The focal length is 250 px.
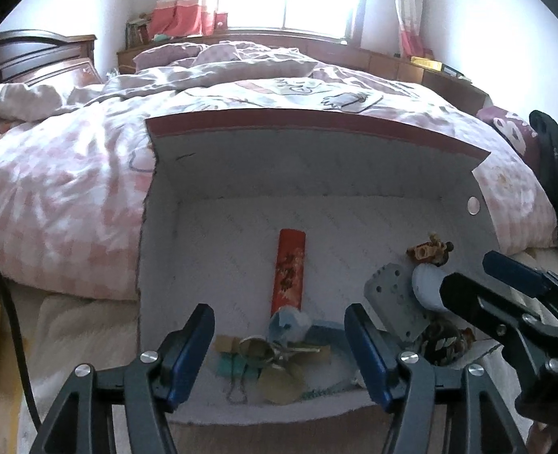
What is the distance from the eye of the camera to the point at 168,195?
17.0 cm

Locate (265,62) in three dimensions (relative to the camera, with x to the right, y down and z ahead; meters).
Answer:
(-0.024, -0.313, 0.396)

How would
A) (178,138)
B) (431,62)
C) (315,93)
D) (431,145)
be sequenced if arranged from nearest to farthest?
(178,138) → (431,145) → (315,93) → (431,62)

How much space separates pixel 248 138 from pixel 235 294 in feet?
0.347

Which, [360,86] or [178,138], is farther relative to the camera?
[360,86]

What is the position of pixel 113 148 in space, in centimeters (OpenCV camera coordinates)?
(-18.1, -8.9, 21.8)

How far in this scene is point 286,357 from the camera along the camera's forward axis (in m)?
0.142

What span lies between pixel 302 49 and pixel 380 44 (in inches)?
39.46

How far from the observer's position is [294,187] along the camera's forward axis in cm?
20.3

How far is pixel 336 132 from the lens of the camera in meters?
0.150

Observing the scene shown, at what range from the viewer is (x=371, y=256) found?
19.4 centimetres

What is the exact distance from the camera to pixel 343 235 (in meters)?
0.199

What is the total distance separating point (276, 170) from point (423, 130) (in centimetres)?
11.4

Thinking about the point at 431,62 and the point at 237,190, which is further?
the point at 431,62

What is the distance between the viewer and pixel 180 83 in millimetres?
365

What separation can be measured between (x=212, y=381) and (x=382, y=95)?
44.1 cm

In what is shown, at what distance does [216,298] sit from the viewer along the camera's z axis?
6.51 inches

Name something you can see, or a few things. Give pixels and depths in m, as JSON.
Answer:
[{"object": "long red case", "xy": [289, 273], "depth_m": 0.169}, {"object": "teal clip", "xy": [232, 366], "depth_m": 0.140}, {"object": "open white box", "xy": [353, 182], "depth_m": 0.204}, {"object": "bed", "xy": [70, 173], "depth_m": 0.184}, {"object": "round brass tag", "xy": [279, 386], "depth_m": 0.134}]
